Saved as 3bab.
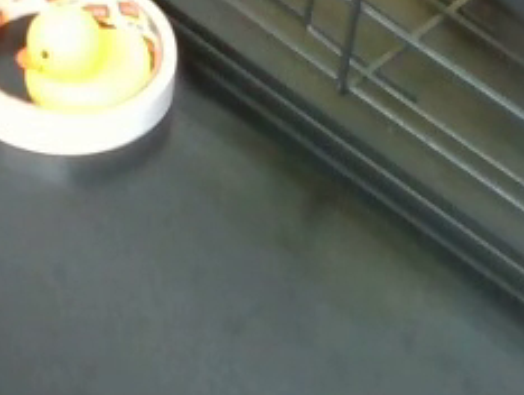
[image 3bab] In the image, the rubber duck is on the left.
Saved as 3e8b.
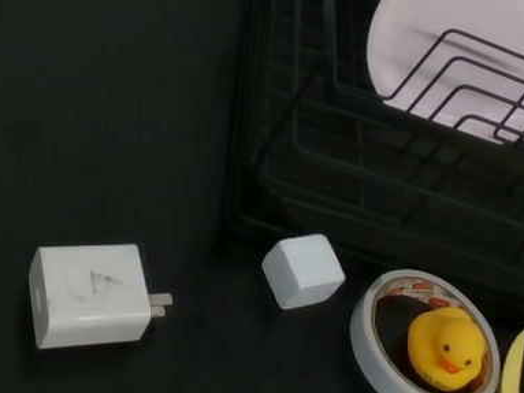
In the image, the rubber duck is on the right.
